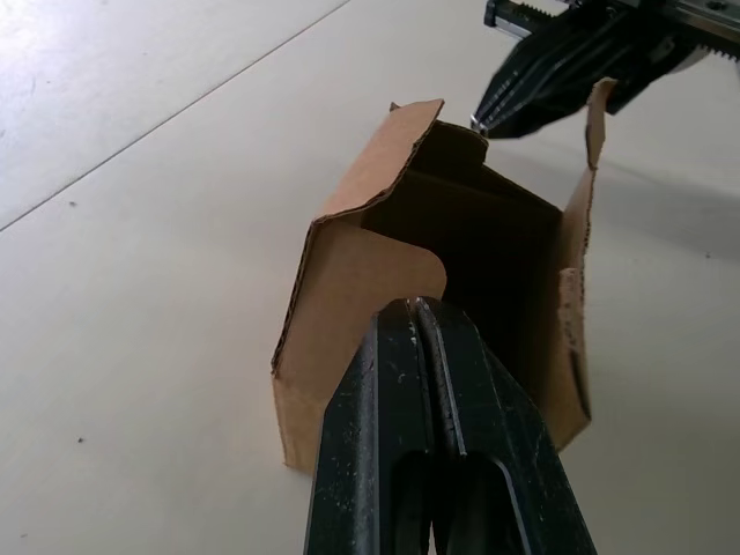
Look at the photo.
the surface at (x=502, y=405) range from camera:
6.2 cm
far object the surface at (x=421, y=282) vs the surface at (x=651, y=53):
The surface at (x=651, y=53)
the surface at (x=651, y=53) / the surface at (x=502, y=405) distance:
17.4 cm
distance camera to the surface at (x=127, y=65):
28.5 cm
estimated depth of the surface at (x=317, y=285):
10.5 cm
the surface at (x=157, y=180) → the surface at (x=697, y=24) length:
23.7 cm
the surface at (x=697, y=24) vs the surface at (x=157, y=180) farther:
The surface at (x=157, y=180)
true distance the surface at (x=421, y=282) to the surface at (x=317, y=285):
2.4 cm
